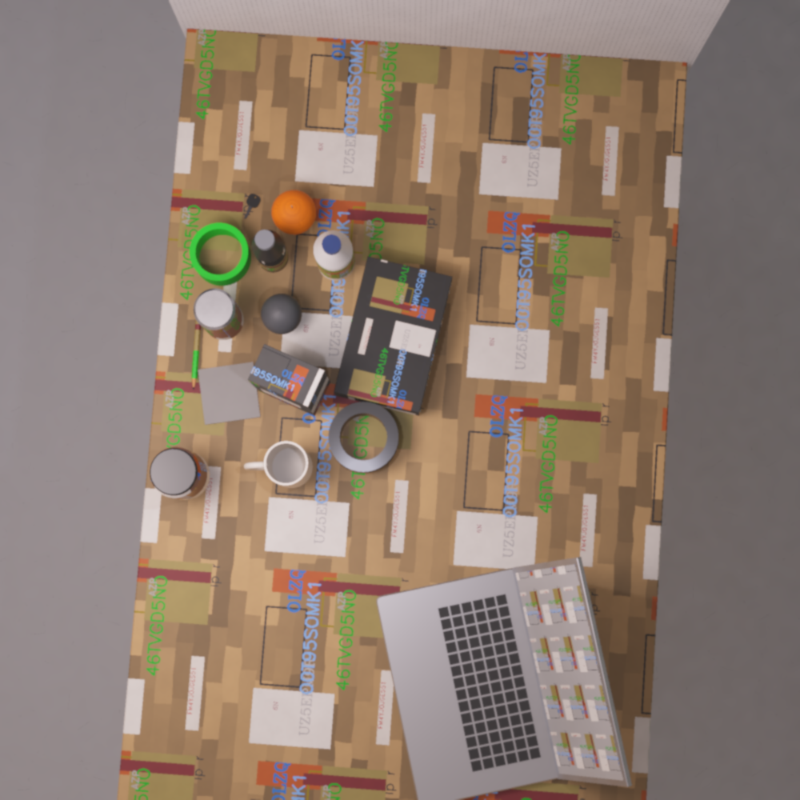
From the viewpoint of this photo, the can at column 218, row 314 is 2.30 metres away.
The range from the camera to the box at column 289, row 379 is 2.24 metres.
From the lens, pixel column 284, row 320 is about 2.36 metres away.
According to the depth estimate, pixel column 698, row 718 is 3.22 metres from the camera.
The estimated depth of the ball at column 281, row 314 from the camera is 2.35 metres.
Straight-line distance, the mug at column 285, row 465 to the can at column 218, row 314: 0.28 metres.
